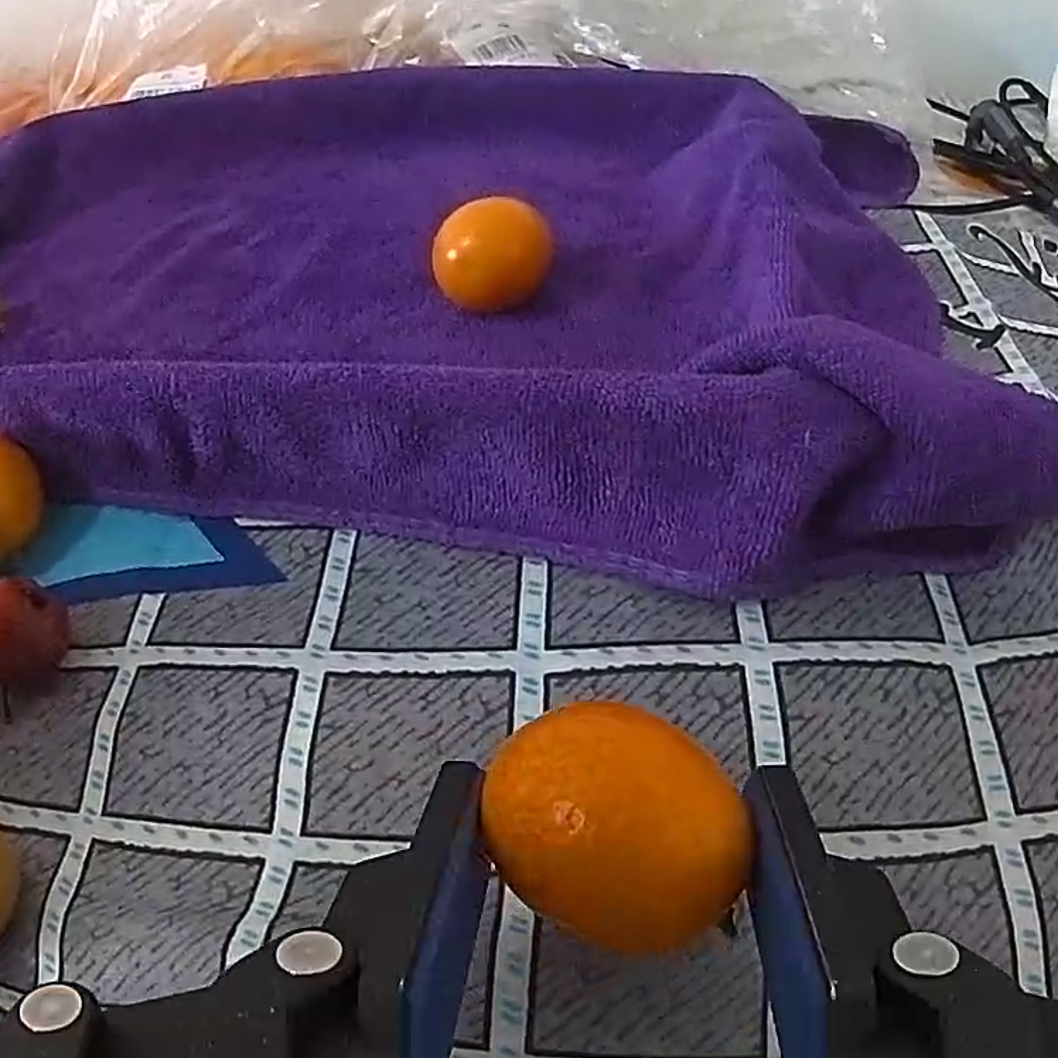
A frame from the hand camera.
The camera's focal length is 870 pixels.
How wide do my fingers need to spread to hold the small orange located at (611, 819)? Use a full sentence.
The true width of the small orange located at (611, 819) is 34 mm.

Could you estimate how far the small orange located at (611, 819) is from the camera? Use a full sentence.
From the look of it, the small orange located at (611, 819) is 96 mm from the camera.

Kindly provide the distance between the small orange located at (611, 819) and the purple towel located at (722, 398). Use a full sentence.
A straight line from the small orange located at (611, 819) to the purple towel located at (722, 398) would be 85 mm long.

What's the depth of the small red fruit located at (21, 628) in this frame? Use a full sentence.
The camera sees the small red fruit located at (21, 628) at a depth of 147 mm.

